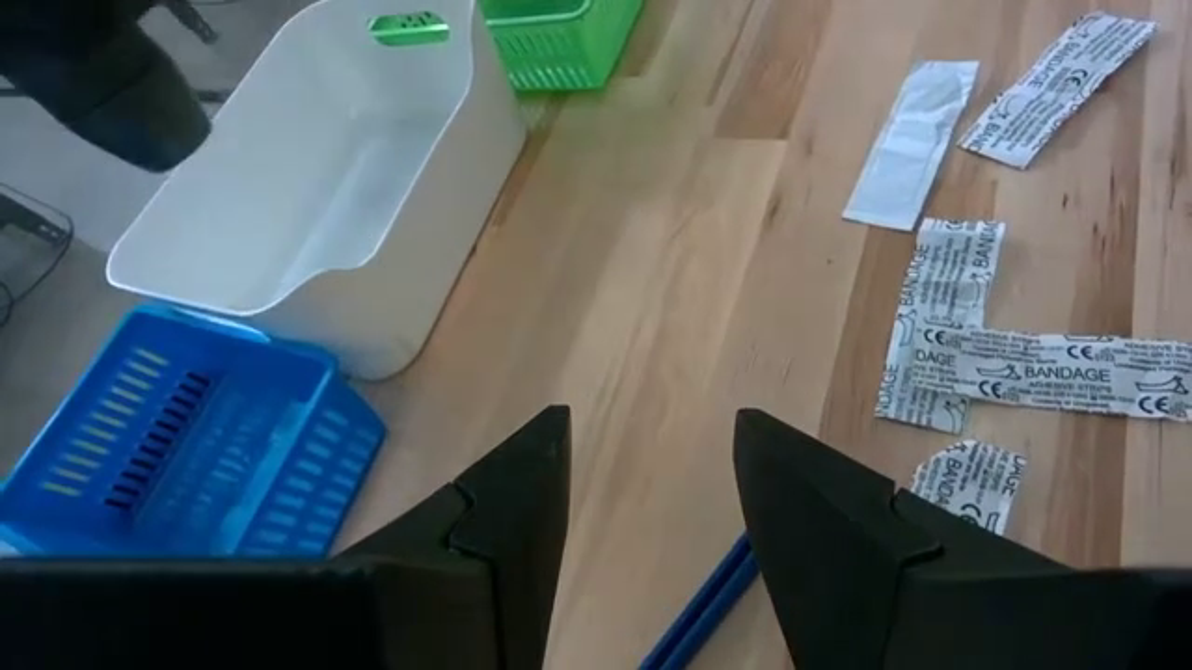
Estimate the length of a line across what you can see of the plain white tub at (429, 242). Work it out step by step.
True size ≈ 15.4 cm
Edge pixels: (222, 107), (477, 234)
Apparent size = sqrt((477 - 222)^2 + (234 - 107)^2) = 285 px
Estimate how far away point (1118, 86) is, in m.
0.245
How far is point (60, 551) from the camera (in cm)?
25.4
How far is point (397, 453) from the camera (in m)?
0.279
